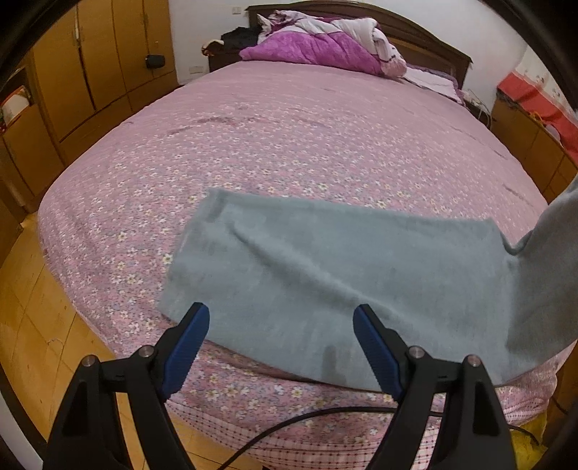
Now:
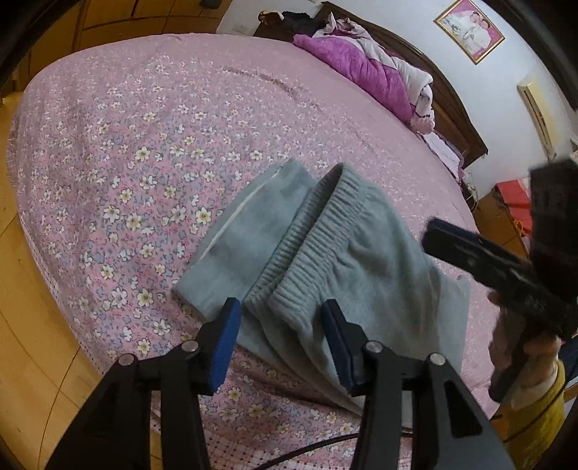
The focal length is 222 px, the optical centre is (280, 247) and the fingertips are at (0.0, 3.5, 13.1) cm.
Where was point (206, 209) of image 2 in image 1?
[169, 253]
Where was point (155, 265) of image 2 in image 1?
[149, 301]
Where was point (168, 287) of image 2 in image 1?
[158, 312]
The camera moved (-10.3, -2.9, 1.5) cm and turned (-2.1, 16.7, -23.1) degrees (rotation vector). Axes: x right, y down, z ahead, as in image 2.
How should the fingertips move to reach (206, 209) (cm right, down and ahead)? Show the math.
Same point in image 1: (169, 253)
Lens distortion: too large to triangulate
Depth ≈ 14.2 cm
Right of the camera ≈ -4.9 cm
Down from the camera ≈ -2.5 cm
Offset = (right, down, depth) - fingertips = (-4.9, -2.5, 14.2) - (0.0, 3.5, 13.1) = (-4.9, -6.0, 1.1) cm
Between the fingers? no
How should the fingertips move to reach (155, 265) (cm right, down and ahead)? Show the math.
Same point in image 1: (149, 301)
Lens distortion: too large to triangulate
Depth ≈ 12.2 cm
Right of the camera ≈ -7.7 cm
Down from the camera ≈ 1.1 cm
Offset = (right, down, depth) - fingertips = (-7.7, 1.1, 12.2) - (0.0, 3.5, 13.1) = (-7.7, -2.4, -0.9) cm
Between the fingers? no
